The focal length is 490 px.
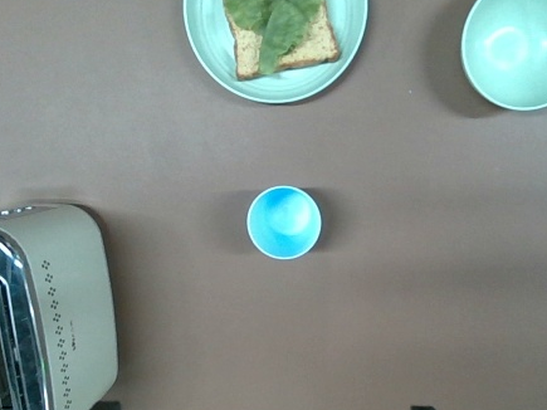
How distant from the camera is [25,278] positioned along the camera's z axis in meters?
0.434

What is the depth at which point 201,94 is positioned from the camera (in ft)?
1.922

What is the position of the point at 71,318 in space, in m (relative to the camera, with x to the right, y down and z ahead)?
(-0.208, 0.117, 0.501)

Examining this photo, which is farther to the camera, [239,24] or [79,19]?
[79,19]

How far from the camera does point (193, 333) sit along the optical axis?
0.618 m

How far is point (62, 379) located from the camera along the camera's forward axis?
476 millimetres

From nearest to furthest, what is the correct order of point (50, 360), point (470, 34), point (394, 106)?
point (50, 360)
point (470, 34)
point (394, 106)

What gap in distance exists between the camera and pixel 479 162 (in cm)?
56.5

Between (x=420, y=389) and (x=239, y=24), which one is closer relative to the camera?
(x=239, y=24)

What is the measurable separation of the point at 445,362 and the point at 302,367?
0.183m

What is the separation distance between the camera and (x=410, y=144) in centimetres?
57.1

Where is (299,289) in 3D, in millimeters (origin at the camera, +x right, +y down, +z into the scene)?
(33, 106, 600)

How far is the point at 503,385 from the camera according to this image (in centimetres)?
58.9

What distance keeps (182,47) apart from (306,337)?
1.240 ft

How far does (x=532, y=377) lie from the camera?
585mm

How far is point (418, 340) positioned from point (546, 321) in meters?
0.160

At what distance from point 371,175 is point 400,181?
3.5 centimetres

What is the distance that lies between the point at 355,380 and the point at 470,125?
0.344 metres

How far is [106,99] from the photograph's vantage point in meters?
0.596

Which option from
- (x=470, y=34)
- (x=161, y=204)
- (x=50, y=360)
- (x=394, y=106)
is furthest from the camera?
(x=161, y=204)

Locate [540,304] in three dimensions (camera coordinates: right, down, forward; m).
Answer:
(0.329, 0.123, 0.575)

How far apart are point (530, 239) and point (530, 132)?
12.6 cm
